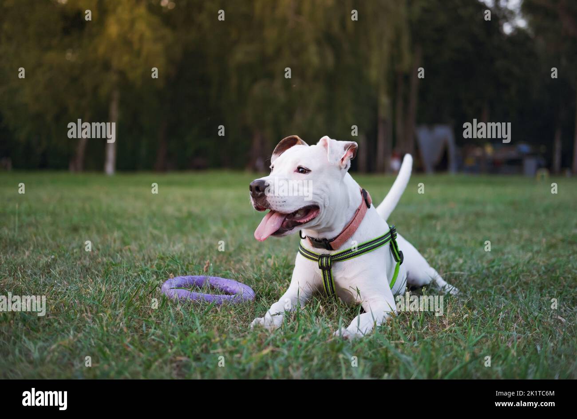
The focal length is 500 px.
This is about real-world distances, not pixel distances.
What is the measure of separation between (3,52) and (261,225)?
18.5 metres

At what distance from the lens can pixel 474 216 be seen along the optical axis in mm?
7812

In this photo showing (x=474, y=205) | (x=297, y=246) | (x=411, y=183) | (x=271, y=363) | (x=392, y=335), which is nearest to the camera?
(x=271, y=363)

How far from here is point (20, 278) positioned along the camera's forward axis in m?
3.30

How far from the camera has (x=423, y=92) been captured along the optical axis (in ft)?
95.2

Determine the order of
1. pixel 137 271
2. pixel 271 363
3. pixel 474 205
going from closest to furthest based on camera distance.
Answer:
pixel 271 363, pixel 137 271, pixel 474 205

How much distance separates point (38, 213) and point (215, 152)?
28.2 meters

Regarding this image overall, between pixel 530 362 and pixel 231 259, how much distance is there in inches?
102

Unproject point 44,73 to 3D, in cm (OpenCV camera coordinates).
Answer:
(-880, -488, 1817)

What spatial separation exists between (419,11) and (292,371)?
2566 centimetres

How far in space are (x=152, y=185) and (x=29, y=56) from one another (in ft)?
26.0

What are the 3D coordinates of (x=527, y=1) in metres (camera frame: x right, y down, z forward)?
(10.80, -9.39, 22.84)

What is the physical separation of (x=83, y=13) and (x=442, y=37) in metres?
17.3

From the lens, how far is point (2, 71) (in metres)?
18.2

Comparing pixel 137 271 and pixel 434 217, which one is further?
pixel 434 217

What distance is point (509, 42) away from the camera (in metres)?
27.7

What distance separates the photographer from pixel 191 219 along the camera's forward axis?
6.96 metres

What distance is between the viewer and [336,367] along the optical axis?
2109 millimetres

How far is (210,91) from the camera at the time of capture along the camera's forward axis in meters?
22.6

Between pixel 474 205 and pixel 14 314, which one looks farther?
pixel 474 205

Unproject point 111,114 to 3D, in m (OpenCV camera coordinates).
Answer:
(-7.00, -3.74, 19.92)

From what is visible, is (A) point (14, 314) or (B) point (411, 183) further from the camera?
(B) point (411, 183)

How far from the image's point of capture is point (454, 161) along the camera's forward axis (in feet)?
119
